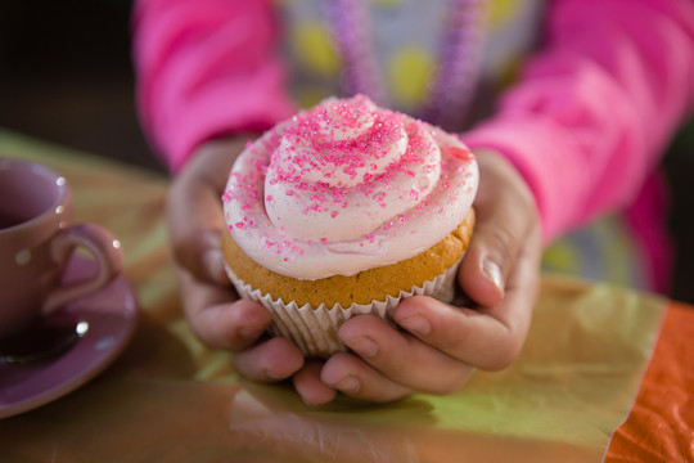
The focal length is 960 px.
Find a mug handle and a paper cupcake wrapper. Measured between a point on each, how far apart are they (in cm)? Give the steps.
Mug handle: pixel (95, 250), depth ~ 29.7 cm
Paper cupcake wrapper: pixel (330, 319), depth ~ 27.7 cm
Difference across the image ~ 7.6 cm
Depth difference = 29.7 - 27.7 = 2.0 cm
Distance = sqrt(difference across the image**2 + depth difference**2) = sqrt(7.6**2 + 2.0**2) = 7.9 cm
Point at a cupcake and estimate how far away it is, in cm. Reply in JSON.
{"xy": [346, 216], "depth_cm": 26.2}
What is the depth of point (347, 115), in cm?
27.4
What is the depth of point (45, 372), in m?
0.289
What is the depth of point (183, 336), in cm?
32.2
